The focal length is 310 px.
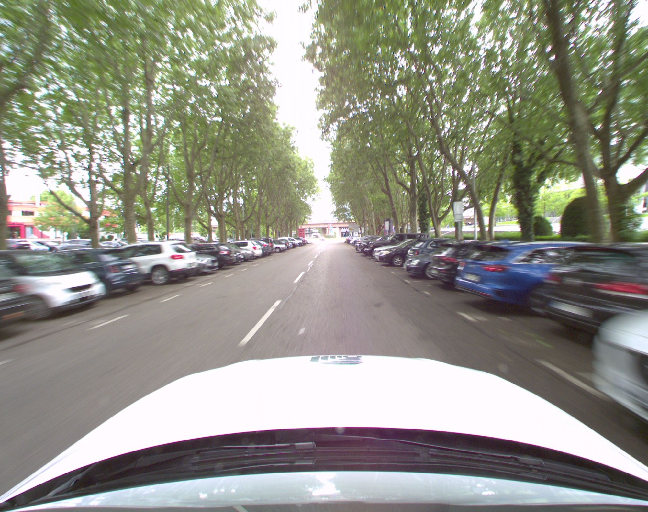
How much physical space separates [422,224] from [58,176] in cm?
4496

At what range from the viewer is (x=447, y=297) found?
800 cm

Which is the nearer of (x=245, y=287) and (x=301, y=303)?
(x=301, y=303)

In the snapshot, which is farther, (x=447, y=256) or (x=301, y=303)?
(x=447, y=256)

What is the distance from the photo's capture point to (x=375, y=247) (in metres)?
21.6

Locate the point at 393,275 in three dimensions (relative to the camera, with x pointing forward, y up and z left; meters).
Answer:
(12.59, -0.75, -2.82)

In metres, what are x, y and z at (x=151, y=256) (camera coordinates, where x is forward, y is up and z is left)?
(11.96, 0.00, 6.45)

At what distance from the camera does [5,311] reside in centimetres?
548

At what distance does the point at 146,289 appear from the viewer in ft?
36.7

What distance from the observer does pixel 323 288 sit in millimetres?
9584

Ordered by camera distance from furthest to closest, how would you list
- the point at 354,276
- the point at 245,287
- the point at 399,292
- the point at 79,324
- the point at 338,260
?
the point at 338,260
the point at 354,276
the point at 245,287
the point at 399,292
the point at 79,324

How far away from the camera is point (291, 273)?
13890 mm

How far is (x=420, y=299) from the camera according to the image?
768 cm

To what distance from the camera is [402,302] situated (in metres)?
7.50

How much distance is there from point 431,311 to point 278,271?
9291 millimetres

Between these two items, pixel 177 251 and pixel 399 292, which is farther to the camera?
pixel 177 251

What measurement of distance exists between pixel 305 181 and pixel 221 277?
49.2 metres

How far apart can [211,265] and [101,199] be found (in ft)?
56.0

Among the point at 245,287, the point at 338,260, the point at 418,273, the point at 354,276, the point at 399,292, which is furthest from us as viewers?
the point at 338,260

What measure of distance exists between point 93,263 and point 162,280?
2740mm

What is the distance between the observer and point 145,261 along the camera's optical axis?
39.2 feet

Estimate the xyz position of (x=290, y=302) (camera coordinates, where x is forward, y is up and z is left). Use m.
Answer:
(7.69, -1.09, 0.80)

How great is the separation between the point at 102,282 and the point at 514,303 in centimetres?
1059
